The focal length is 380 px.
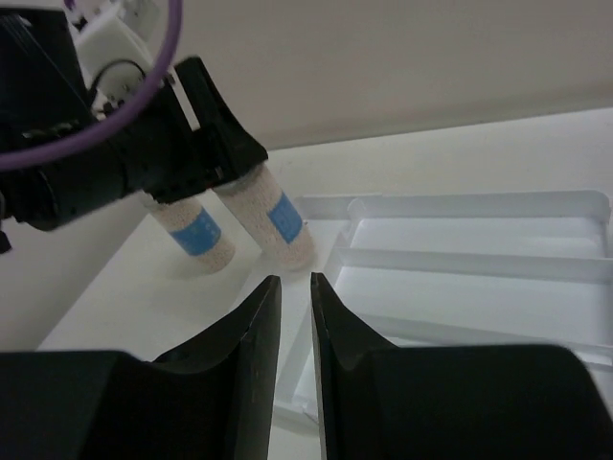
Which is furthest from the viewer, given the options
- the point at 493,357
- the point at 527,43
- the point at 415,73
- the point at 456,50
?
the point at 415,73

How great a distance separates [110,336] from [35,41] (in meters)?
0.466

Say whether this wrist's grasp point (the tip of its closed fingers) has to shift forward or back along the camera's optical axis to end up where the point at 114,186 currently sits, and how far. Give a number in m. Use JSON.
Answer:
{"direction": "forward", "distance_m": 0.099}

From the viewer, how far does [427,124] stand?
2.057ft

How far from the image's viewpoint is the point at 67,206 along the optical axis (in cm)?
22.3

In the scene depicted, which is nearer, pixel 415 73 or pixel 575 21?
pixel 575 21

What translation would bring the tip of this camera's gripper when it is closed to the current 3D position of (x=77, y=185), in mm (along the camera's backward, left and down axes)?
(-75, 134, -48)

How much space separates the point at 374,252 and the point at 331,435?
1.199 feet

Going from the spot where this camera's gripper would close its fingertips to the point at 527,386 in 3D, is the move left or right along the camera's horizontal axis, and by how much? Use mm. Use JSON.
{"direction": "right", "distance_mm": 23}

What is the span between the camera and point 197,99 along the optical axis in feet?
0.976

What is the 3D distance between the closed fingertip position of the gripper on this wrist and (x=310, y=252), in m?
0.312

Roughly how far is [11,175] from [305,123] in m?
0.565

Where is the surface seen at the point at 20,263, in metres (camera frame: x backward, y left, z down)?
(-0.645, 0.498, 0.051)

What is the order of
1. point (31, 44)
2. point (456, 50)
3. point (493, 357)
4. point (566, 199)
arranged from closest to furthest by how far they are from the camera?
point (493, 357)
point (31, 44)
point (566, 199)
point (456, 50)

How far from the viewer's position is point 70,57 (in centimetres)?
20.8

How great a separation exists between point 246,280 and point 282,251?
103 mm

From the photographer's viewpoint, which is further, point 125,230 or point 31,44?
point 125,230

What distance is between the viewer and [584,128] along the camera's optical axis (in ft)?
1.509

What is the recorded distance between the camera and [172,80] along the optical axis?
0.949 feet

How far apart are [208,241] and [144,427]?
0.505 m

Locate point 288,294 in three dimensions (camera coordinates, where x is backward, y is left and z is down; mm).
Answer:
(-468, 24, 76)

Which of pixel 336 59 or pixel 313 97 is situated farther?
pixel 313 97

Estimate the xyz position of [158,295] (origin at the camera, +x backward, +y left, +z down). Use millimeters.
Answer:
(-572, 228, 95)

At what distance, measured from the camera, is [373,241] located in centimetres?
46.7

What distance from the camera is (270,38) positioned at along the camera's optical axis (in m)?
0.603

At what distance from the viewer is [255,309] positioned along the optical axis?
0.104 metres

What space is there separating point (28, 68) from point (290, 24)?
46.0cm
